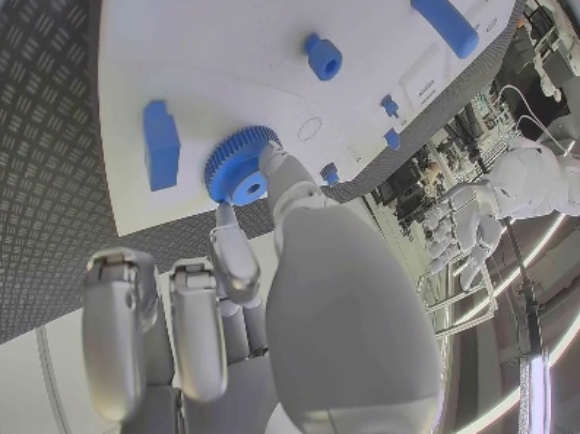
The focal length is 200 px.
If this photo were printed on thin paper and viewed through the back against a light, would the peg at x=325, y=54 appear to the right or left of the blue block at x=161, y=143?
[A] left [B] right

[A]

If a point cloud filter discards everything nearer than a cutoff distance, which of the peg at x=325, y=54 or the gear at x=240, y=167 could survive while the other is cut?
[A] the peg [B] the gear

[B]

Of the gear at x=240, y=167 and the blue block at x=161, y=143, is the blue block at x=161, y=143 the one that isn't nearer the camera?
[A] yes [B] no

[B]

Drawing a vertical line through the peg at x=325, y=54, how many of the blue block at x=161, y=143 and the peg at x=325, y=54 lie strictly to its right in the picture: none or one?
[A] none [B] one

[A]

